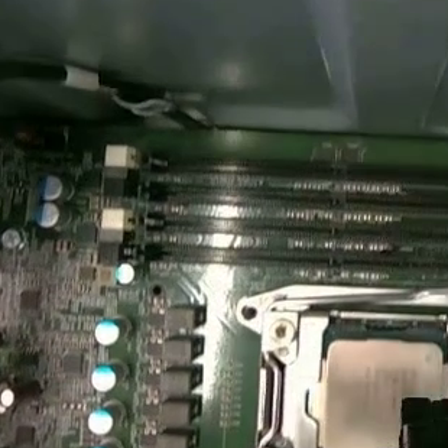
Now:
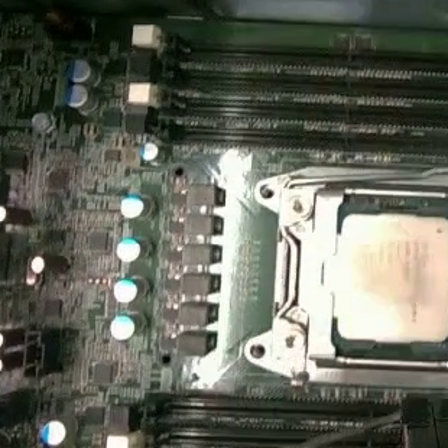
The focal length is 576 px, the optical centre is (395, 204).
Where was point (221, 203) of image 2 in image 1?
[202, 323]
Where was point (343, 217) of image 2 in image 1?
[328, 342]
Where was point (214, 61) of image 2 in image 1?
[193, 175]
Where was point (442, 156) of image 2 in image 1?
[432, 272]
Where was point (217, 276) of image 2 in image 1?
[197, 401]
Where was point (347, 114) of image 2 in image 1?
[333, 230]
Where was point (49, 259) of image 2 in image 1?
[21, 385]
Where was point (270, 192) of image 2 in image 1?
[253, 312]
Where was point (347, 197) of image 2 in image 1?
[333, 319]
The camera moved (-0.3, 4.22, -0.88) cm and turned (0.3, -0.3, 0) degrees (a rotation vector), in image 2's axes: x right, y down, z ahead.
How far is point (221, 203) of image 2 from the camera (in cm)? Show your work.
Same point in image 1: (202, 323)
Lens distortion: small
Without the rotation = (202, 323) rotated by (-0.3, 0.3, 0) degrees = (205, 326)
Parallax in y = 326 − 203 = 123 px
Pixels from centre = 326 − 204 = 122 px
Depth = (focal length × move down − pixels from centre × move ahead) ÷ parallax = (576 × 4.22 − 122 × (-0.88)) ÷ 123 = (2430.72 − (-107.36)) ÷ 123 = 2538.08 ÷ 123 = 20.6 cm
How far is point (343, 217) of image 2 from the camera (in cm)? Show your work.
Same point in image 1: (328, 342)
Lens distortion: small
Without the rotation = (328, 342) rotated by (-0.3, 0.3, 0) degrees = (331, 345)
Parallax in y = 345 − 217 = 128 px
Pixels from centre = 345 − 204 = 141 px
Depth = (focal length × move down − pixels from centre × move ahead) ÷ parallax = (576 × 4.22 − 141 × (-0.88)) ÷ 128 = (2430.72 − (-124.08)) ÷ 128 = 2554.8 ÷ 128 = 20.0 cm
